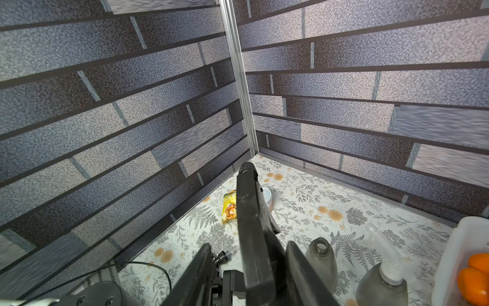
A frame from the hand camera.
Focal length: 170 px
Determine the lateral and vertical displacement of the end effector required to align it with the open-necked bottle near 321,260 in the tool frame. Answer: Right 15.1 cm, down 25.1 cm
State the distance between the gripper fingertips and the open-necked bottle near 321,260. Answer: Approx. 33.5 cm
